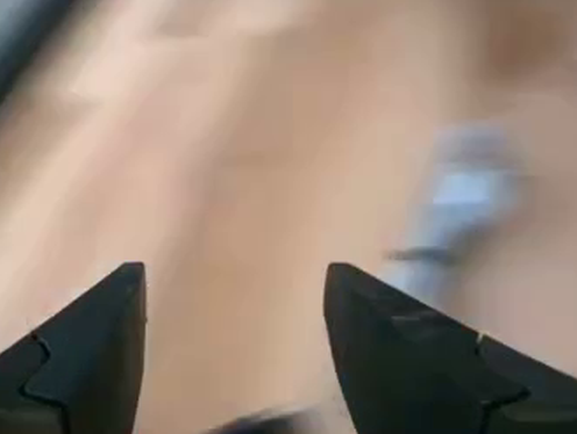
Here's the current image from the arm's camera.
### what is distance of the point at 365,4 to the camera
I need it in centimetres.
30.4 cm

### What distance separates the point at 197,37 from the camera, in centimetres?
30.8 cm

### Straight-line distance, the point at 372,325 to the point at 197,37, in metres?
0.255 m

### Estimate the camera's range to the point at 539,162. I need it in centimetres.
25.0 cm

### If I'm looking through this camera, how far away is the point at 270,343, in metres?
0.218 m

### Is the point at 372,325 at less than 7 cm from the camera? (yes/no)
no

